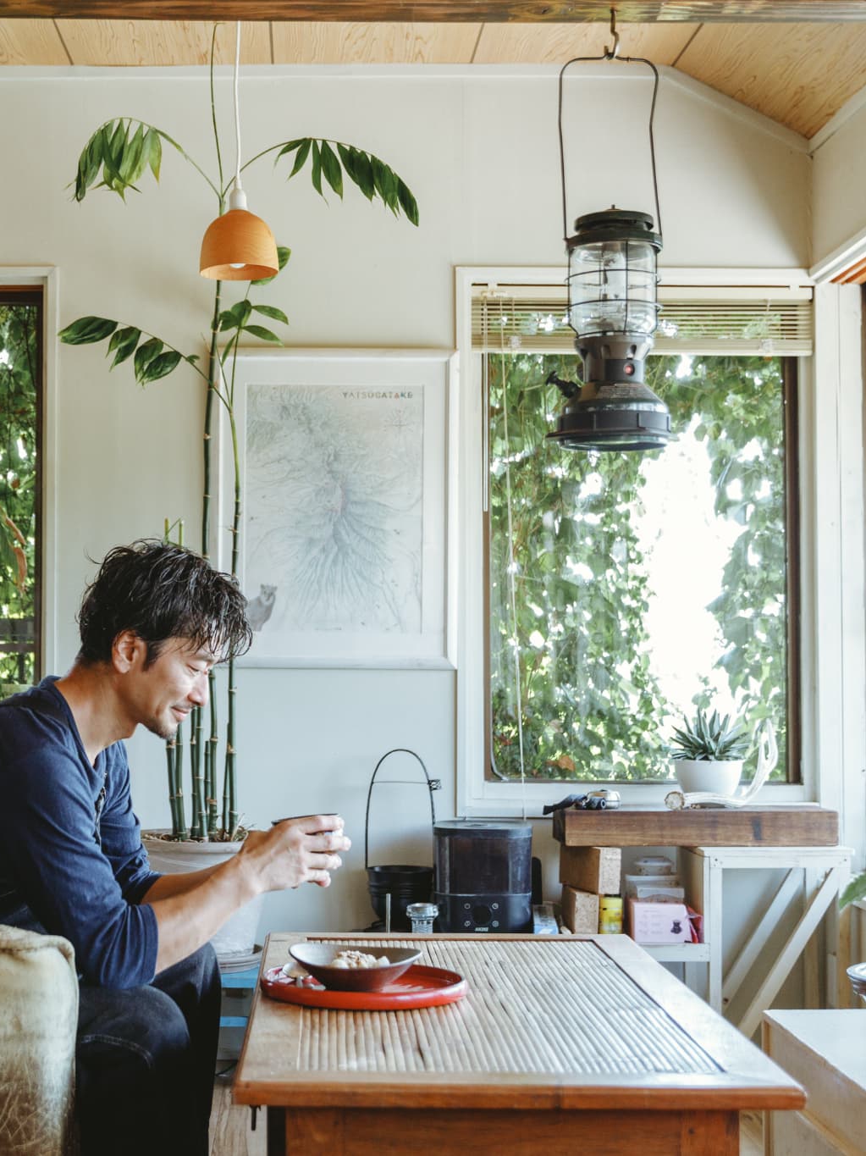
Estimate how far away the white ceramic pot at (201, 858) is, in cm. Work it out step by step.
Edges: (240, 829), (239, 970)
True size ≈ 34.5 cm
Size in the image = √((240 - 239)² + (970 - 829)²) = 141 px
Focal length ≈ 1390 px
Distance from the camera = focal length · true size / size in the image = 1390 · 34.5 / 141 = 340.1 cm
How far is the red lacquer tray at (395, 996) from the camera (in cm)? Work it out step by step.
Edges: (261, 990), (467, 986)
True size ≈ 27.6 cm
Size in the image = √((467 - 261)² + (990 - 986)²) = 206 px
Distance from the camera = focal length · true size / size in the image = 1390 · 27.6 / 206 = 186.2 cm
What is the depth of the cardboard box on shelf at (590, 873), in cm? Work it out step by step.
Edges: (559, 870), (621, 870)
True size ≈ 15.9 cm
Size in the image = 621 - 559 = 62 px
Distance from the camera = focal length · true size / size in the image = 1390 · 15.9 / 62 = 356.5 cm
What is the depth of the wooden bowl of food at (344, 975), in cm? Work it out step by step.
Edges: (288, 950), (418, 960)
True size ≈ 17.8 cm
Size in the image = √((418 - 288)² + (960 - 950)²) = 130 px
Distance from the camera = focal length · true size / size in the image = 1390 · 17.8 / 130 = 190.3 cm
